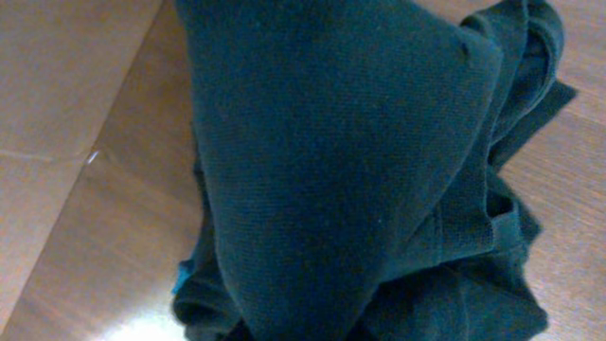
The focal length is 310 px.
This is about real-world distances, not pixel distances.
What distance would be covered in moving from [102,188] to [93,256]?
0.090m

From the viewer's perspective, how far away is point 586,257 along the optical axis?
1.039 feet

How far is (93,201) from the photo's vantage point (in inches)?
16.09

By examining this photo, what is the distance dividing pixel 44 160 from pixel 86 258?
0.135m

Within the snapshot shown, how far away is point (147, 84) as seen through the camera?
0.413 metres

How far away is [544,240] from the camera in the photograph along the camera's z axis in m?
0.324

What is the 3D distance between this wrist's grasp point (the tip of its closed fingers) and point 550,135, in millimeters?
370

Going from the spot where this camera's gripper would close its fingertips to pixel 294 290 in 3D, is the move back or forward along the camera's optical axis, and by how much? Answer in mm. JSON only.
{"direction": "back", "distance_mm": 25}

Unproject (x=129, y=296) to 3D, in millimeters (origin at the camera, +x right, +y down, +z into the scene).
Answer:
(-222, 160, 388)

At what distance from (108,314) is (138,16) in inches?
15.34

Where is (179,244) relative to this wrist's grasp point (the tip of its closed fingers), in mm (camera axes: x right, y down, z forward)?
(-155, 59, 289)

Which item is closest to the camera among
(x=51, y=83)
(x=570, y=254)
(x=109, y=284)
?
(x=570, y=254)

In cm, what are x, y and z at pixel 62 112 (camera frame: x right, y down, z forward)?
(-29.4, -7.2, 37.0)

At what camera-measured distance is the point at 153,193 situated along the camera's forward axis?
1.301 ft

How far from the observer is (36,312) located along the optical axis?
0.405 metres

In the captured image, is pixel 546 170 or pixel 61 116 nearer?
pixel 546 170

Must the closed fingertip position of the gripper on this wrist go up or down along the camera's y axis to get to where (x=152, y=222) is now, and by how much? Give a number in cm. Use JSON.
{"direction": "down", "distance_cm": 3.2}

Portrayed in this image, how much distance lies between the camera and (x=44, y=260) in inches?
16.19

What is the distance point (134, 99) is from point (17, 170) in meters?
0.157

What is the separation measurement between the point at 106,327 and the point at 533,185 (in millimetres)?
538

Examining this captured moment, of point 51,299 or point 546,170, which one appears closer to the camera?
point 546,170

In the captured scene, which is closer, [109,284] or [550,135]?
[550,135]

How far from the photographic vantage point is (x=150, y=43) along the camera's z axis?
41.9 cm

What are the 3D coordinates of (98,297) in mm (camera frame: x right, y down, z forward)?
(-266, 164, 394)

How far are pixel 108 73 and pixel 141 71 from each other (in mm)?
40

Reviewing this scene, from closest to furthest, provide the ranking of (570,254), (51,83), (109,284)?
(570,254), (51,83), (109,284)

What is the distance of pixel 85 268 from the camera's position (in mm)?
401
